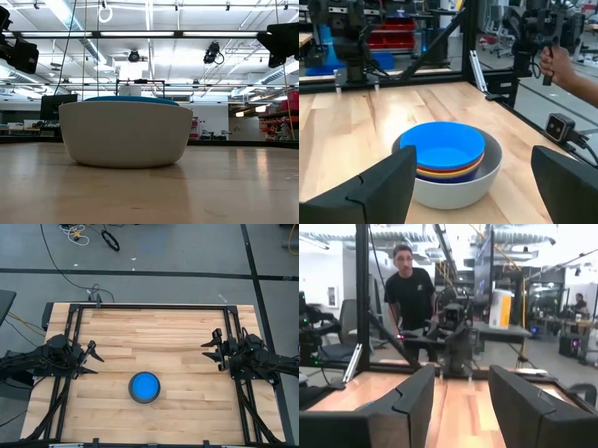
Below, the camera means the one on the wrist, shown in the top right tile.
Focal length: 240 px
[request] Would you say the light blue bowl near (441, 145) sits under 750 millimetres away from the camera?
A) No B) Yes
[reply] B) Yes
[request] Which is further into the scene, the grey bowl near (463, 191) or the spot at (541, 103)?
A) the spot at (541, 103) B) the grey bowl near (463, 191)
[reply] A) the spot at (541, 103)
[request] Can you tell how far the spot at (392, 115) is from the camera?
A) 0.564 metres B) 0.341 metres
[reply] A) 0.564 metres
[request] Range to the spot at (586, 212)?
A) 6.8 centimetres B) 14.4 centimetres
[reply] A) 6.8 centimetres
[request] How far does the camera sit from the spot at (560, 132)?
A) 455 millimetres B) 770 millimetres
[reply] A) 455 millimetres
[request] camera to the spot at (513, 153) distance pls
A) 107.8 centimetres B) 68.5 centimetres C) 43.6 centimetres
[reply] C) 43.6 centimetres
